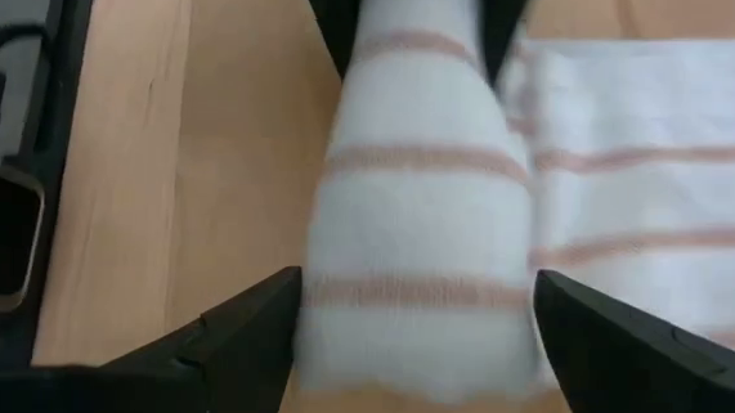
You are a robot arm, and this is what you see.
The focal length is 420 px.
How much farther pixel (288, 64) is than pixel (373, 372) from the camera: 85 millimetres.
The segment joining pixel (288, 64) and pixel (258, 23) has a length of 25 millimetres.
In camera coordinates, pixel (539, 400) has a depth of 125 millimetres.
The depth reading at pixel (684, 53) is 156 millimetres.
